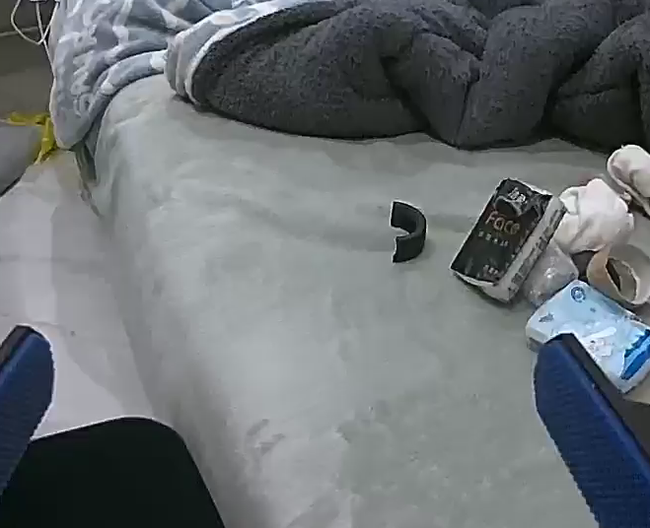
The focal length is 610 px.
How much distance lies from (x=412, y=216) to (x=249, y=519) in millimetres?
239

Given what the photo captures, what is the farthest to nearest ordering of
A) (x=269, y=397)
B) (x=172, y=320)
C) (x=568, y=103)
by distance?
(x=568, y=103)
(x=172, y=320)
(x=269, y=397)

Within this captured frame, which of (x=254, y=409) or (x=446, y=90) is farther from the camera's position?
(x=446, y=90)

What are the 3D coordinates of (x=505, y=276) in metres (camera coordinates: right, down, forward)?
(0.110, 0.010, 0.362)

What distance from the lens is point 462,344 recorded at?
0.350 meters

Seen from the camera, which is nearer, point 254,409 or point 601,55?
point 254,409

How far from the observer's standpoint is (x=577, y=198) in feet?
1.365

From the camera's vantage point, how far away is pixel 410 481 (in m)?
0.278

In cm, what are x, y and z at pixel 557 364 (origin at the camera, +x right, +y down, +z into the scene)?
(4.4, 2.0, 10.8)

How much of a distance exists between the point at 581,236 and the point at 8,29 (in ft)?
5.905

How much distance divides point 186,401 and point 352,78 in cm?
32.5

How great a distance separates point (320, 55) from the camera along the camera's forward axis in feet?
1.802

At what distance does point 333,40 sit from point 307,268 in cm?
24.2

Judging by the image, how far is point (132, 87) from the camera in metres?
0.767

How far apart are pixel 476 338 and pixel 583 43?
33.6 centimetres

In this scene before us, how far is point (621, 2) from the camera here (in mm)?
512

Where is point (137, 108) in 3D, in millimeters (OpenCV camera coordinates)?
(-234, -190, 713)

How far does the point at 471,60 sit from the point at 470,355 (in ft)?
1.173

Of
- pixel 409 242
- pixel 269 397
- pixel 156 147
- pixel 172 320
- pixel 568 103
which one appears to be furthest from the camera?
pixel 156 147

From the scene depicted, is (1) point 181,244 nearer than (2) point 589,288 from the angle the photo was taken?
No

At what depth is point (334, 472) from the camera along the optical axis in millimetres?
294

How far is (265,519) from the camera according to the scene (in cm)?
30.2

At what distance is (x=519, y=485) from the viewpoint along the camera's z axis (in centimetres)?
26.7
